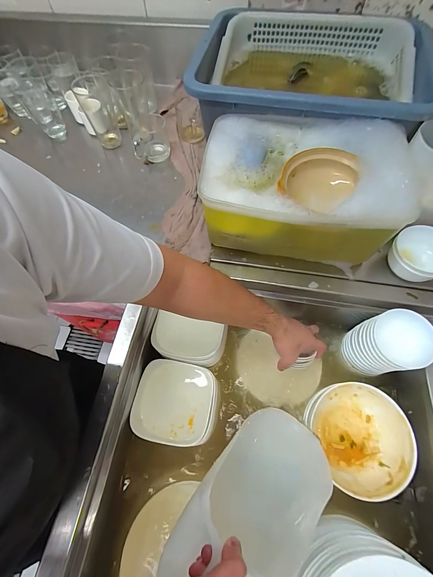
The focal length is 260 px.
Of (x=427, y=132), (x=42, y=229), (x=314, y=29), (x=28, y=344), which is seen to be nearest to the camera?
(x=42, y=229)

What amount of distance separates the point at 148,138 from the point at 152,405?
2.216ft

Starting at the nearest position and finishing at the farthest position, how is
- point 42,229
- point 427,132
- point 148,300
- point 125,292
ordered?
point 42,229, point 125,292, point 148,300, point 427,132

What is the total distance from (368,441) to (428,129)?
613mm

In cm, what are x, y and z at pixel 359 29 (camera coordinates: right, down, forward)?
(34.2, -62.2, 62.5)

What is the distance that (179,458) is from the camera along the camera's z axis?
51.8cm

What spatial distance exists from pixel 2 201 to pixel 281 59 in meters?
0.836

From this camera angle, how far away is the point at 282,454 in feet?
1.273

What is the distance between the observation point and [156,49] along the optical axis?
82.8 centimetres

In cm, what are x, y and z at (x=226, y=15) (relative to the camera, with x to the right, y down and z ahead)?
(2.5, -69.7, 66.5)

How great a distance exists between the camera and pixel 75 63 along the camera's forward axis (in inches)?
31.11

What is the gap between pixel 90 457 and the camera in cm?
41.8

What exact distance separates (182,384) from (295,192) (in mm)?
456

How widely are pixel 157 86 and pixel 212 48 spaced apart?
0.847 ft

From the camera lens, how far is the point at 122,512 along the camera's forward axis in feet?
1.575

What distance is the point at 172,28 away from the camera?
0.746 meters

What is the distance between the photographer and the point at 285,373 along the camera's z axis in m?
0.593

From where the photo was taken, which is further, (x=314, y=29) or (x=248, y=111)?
(x=314, y=29)

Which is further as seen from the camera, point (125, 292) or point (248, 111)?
point (248, 111)

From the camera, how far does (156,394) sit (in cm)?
53.3

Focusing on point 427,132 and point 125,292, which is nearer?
point 125,292

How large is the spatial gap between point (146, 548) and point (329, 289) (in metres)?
0.589

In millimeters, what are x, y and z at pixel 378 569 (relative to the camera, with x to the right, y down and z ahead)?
(211, 368, 341)
